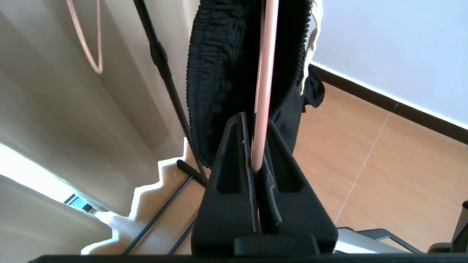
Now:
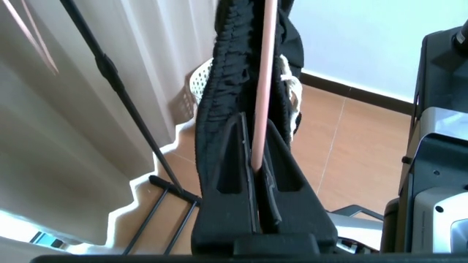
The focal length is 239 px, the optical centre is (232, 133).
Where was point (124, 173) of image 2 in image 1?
[155, 153]
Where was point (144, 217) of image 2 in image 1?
[167, 198]
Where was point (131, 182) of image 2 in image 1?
[159, 162]
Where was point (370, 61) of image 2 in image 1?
[427, 77]
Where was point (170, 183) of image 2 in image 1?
[196, 171]
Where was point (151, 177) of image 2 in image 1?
[178, 161]
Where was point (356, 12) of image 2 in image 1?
[422, 21]
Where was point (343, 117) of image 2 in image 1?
[384, 133]
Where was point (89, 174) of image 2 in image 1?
[124, 150]
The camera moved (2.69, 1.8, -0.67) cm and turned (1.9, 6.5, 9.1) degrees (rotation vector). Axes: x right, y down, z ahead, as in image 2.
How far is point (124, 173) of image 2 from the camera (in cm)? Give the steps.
Same point in image 1: (155, 153)
Lens distortion: small
Corrected for the turn = (155, 153) rotated by (-1.9, -6.5, -9.1) degrees = (129, 177)
Parallax in x = 129 - 124 = 5 px, too small to triangulate
Estimated depth ~ 114.9 cm
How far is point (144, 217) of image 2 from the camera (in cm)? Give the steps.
Same point in image 1: (167, 198)
Lens distortion: small
Corrected for the turn = (167, 198) rotated by (-1.9, -6.5, -9.1) degrees = (149, 221)
Parallax in x = 149 - 144 = 5 px, too small to triangulate
Estimated depth ~ 116.0 cm
